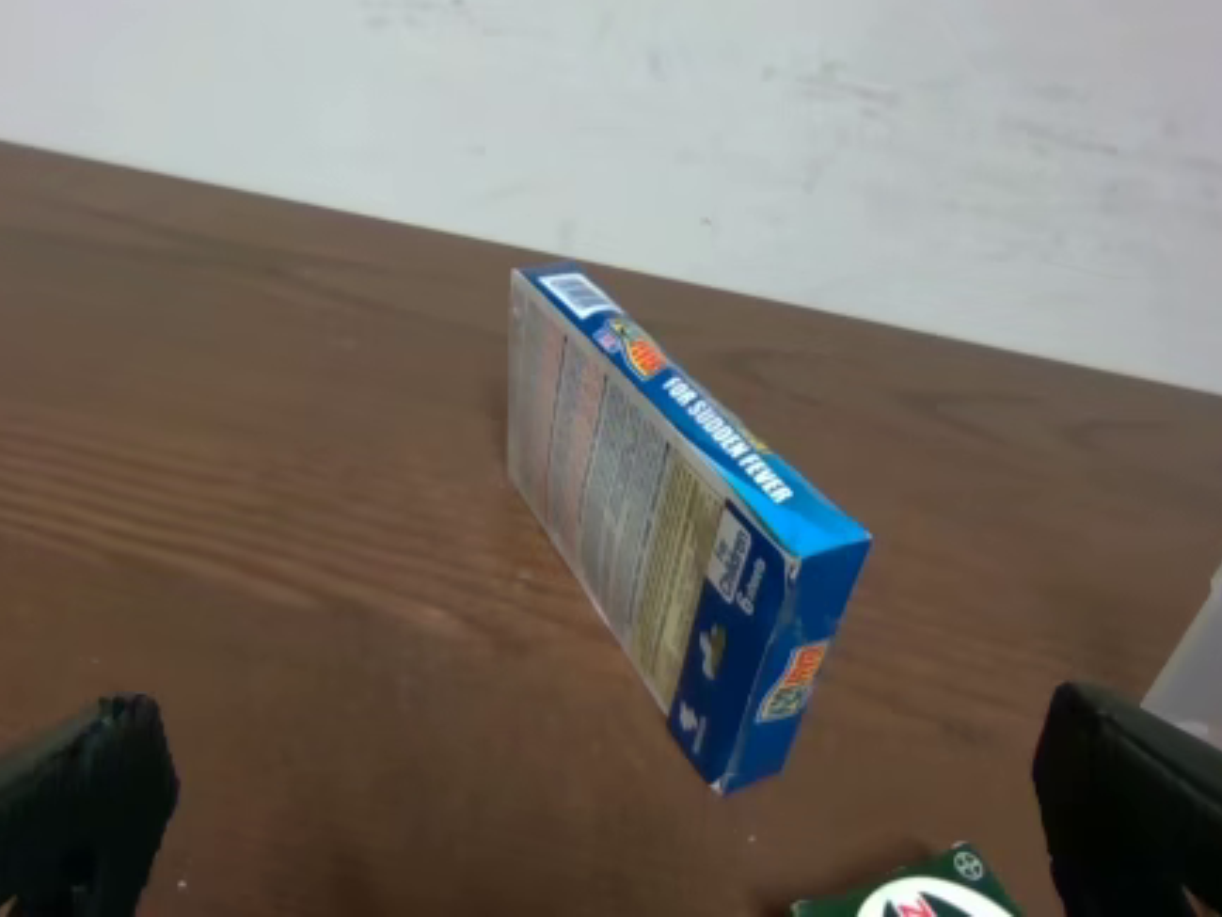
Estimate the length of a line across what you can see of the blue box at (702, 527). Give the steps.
True span ≈ 17.2 cm
Endpoints: (540, 269), (809, 696)
Apparent span = √((809 − 540)² + (696 − 269)²) = 505 px
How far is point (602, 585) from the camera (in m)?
0.333
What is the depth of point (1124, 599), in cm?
40.6
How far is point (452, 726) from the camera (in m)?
0.290
